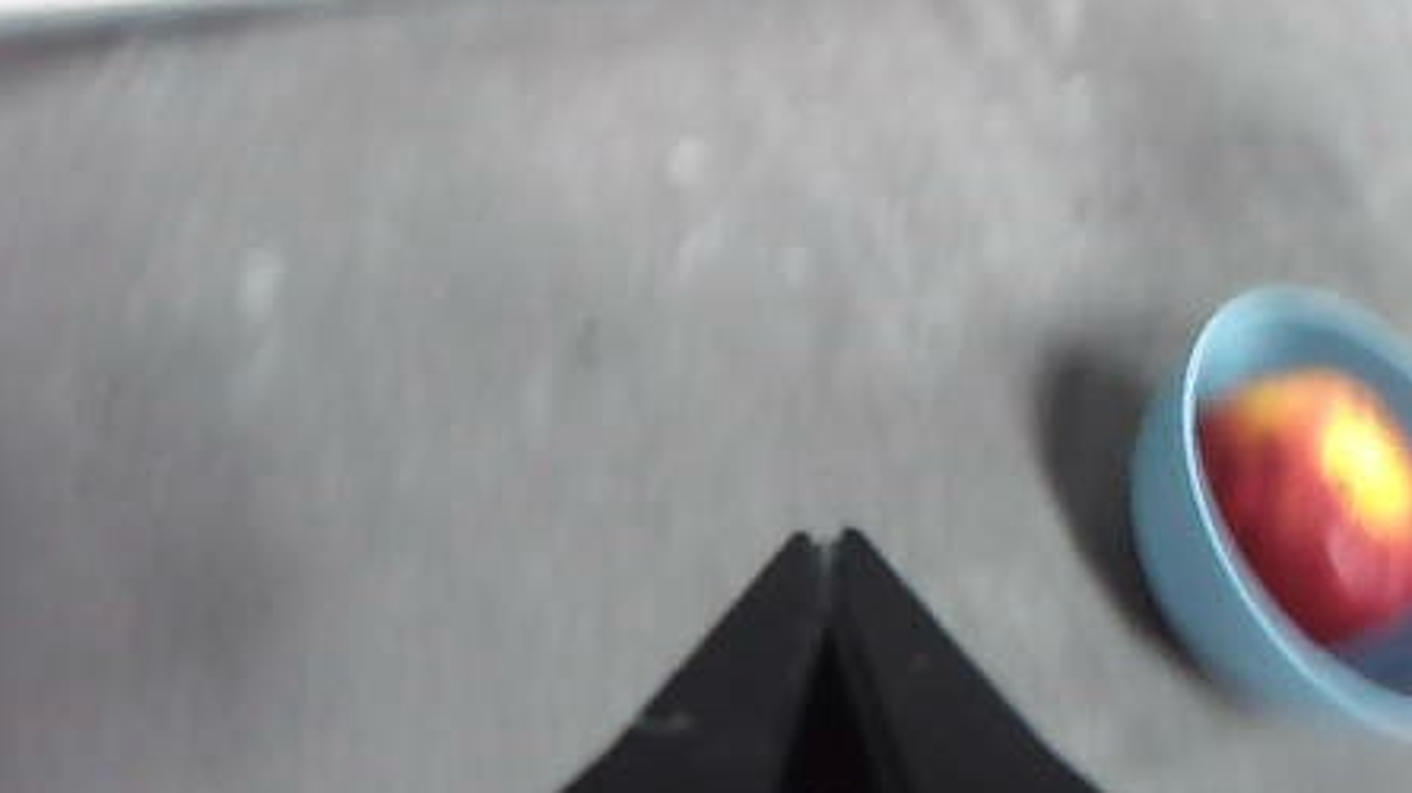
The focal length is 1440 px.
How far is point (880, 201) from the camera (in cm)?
45.5
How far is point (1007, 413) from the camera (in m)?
0.43
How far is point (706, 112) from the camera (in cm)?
43.9
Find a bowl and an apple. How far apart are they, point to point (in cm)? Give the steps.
Bowl: pixel (1191, 521), depth ~ 37.8 cm
Apple: pixel (1318, 496), depth ~ 38.2 cm
Offset in the image plane ~ 3.5 cm
Depth offset = 38.2 - 37.8 = 0.4 cm
Distance = sqrt(offset in the image plane**2 + depth offset**2) = sqrt(3.5**2 + 0.4**2) = 3.5 cm
